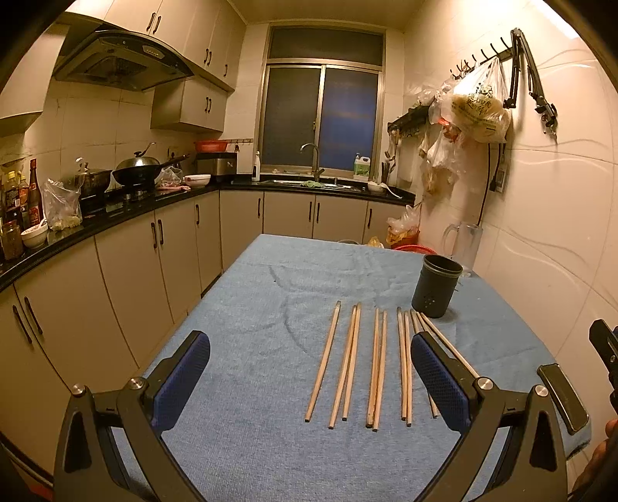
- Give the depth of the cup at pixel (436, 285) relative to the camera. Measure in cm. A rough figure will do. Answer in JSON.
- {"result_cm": 37}
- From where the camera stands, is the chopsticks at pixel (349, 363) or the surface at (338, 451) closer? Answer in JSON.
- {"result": "surface at (338, 451)"}
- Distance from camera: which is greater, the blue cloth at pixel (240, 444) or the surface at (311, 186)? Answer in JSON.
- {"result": "surface at (311, 186)"}
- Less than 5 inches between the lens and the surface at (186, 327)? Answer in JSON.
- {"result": false}
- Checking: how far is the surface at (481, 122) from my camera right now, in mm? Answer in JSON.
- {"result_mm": 517}
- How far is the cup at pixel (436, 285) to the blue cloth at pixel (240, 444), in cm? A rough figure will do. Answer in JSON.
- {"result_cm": 38}
